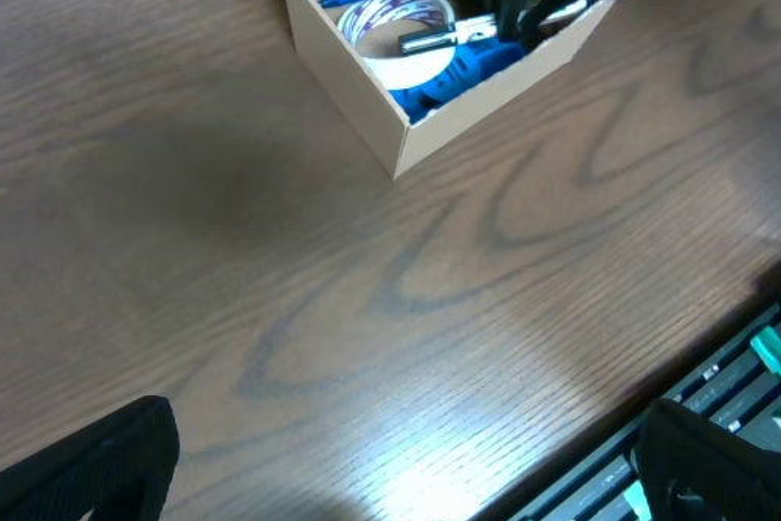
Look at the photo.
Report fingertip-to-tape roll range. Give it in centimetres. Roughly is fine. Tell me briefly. 38 cm in a straight line.
